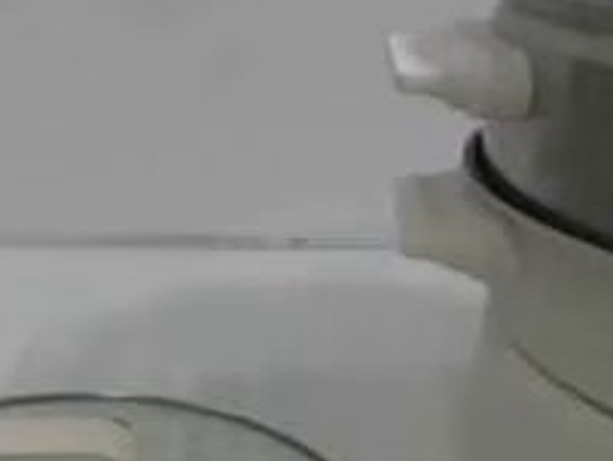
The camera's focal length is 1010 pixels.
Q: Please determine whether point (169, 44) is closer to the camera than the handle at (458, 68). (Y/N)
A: N.
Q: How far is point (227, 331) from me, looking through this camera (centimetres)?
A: From the lens, point (227, 331) is about 59.0 cm away.
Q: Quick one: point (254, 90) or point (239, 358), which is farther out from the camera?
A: Seen from the camera, of point (239, 358) and point (254, 90) the further one is point (254, 90).
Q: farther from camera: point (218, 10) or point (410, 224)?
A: Out of point (218, 10) and point (410, 224), the one further from the camera is point (218, 10).
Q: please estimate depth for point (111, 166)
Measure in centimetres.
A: Relative to the camera, point (111, 166) sits at a depth of 70.3 cm.
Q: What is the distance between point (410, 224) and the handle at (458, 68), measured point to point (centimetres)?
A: distance from point (410, 224) to the handle at (458, 68) is roughly 7.1 cm
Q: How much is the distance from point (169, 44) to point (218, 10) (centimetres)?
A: Straight-line distance, point (169, 44) to point (218, 10): 4.0 cm.
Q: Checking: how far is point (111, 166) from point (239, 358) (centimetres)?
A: A string stretched from point (111, 166) to point (239, 358) would measure 20.9 cm.
